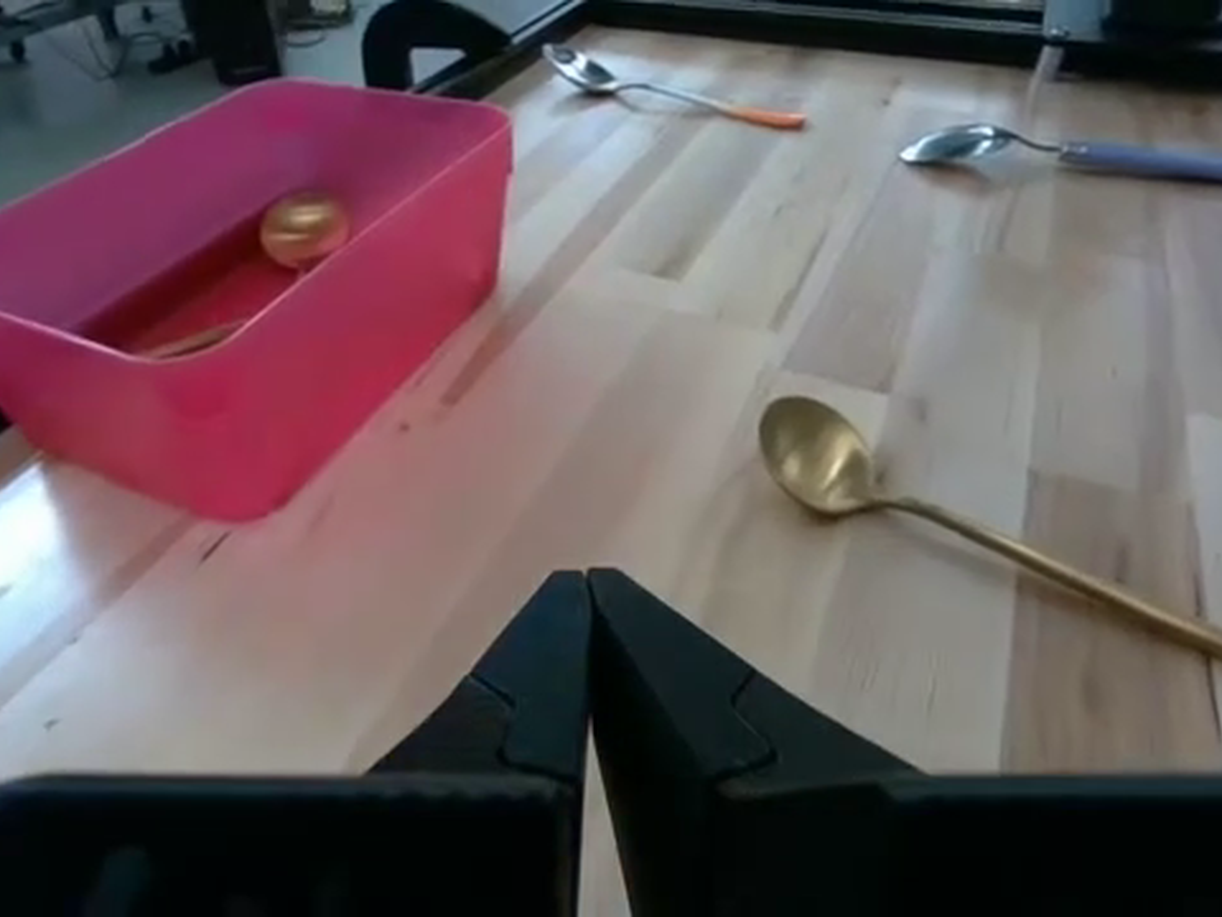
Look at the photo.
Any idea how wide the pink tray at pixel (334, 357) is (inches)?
I'd estimate 7.5 inches.
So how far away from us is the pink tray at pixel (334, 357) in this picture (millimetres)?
It's roughly 250 millimetres from the lens.
